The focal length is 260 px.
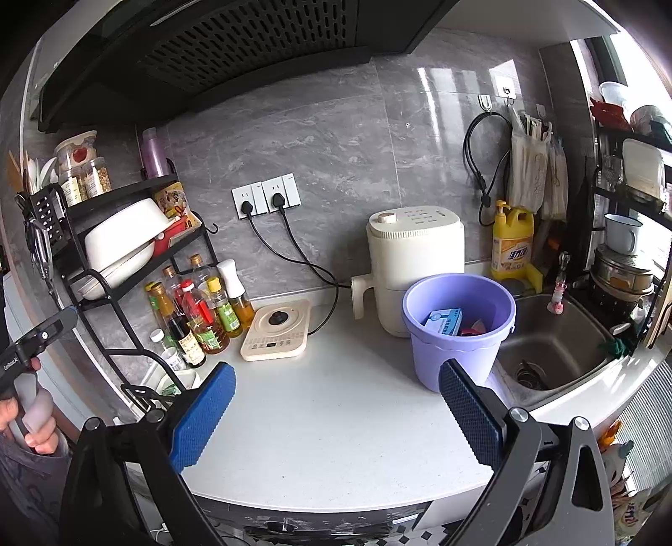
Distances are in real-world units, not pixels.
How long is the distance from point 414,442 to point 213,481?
358 mm

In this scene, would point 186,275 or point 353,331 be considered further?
point 186,275

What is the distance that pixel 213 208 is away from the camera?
2.113 feet

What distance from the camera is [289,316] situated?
700 mm

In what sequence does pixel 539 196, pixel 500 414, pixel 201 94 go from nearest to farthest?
pixel 500 414 → pixel 201 94 → pixel 539 196

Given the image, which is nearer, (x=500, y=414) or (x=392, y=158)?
(x=500, y=414)

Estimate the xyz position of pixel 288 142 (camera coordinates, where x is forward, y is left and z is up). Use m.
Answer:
(0.567, 0.121, 0.363)

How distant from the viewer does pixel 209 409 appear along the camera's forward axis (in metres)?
0.08

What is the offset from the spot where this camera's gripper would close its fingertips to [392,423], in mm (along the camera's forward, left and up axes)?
(265, -96, -198)

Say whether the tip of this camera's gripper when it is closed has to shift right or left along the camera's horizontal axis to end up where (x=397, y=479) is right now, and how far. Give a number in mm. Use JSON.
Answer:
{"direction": "right", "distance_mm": 90}

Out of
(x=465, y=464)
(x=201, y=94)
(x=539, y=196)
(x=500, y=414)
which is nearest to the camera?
(x=500, y=414)

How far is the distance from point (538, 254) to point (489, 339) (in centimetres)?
58.1

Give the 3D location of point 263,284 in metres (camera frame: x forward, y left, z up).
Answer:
(0.763, 0.222, 0.009)

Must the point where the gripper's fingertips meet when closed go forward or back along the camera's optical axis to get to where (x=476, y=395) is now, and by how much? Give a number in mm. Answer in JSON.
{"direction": "back", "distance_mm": 54}

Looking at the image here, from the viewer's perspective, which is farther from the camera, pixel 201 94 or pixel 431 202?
pixel 431 202

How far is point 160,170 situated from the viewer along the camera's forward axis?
0.51 meters

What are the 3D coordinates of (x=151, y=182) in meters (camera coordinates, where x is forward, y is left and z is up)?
(0.462, 0.442, 0.251)

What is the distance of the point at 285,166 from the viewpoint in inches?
23.56

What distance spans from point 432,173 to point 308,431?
0.67 meters

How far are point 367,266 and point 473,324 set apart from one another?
0.35 meters

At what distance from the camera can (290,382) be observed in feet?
1.72

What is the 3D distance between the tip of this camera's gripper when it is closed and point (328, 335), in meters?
0.52

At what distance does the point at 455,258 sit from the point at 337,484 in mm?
458

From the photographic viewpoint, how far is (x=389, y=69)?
0.47 metres

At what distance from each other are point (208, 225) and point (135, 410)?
545 mm

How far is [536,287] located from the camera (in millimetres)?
585

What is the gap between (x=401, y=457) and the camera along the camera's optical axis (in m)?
0.33
